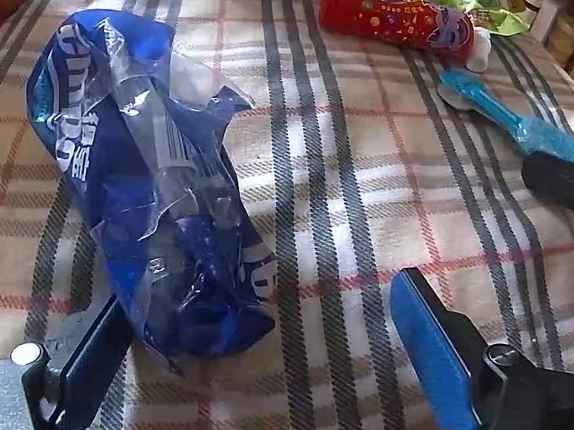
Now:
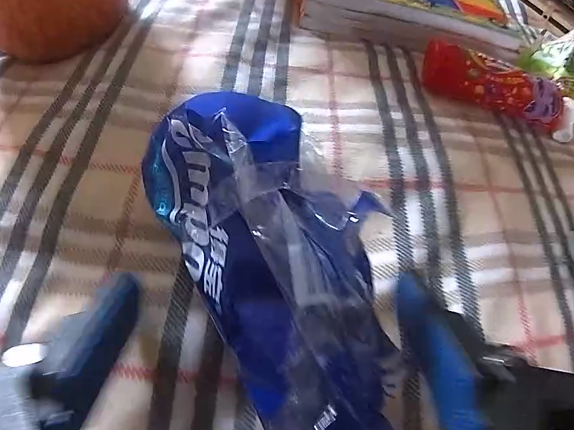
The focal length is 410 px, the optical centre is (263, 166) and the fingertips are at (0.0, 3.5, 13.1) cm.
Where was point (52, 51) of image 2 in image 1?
out of view
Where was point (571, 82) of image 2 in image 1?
[485, 13]
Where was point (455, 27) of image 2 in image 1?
out of view
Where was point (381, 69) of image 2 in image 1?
[274, 12]
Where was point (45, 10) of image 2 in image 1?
out of view
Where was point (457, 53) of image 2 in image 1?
out of view
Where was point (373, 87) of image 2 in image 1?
[263, 28]
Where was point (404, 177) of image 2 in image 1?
[286, 104]
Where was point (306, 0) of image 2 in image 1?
out of view
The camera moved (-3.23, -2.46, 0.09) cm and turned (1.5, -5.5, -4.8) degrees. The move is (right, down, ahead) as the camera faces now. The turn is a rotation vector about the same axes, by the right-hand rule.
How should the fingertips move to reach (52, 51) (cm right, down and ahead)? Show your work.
In image 1: out of view, so can't triangulate
Depth: about 18.9 cm
Right of the camera: about -11.1 cm
Down from the camera: about -6.1 cm
Offset = (right, down, depth) - fingertips = (-11.1, -6.1, 18.9) - (0.0, 3.5, 13.1) = (-11.1, -9.6, 5.8) cm
Would closing now pinch that exact spot? no
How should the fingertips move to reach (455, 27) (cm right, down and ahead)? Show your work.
In image 1: out of view, so can't triangulate
Depth: about 22.9 cm
Right of the camera: about 12.2 cm
Down from the camera: about -8.9 cm
Offset = (right, down, depth) - fingertips = (12.2, -8.9, 22.9) - (0.0, 3.5, 13.1) = (12.2, -12.4, 9.8) cm
Would closing now pinch that exact spot? no
